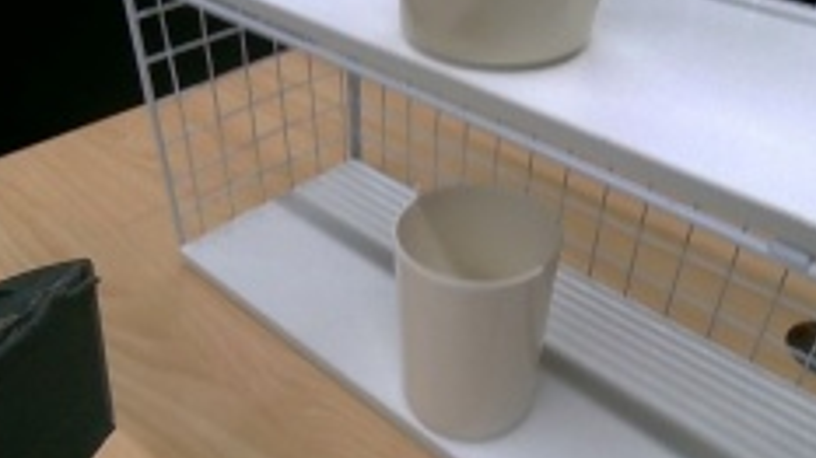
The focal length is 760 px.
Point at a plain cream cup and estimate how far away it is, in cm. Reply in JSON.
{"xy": [478, 309], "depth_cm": 30.3}
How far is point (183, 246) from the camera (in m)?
0.484
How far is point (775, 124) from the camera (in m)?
0.230
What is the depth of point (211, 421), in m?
0.390
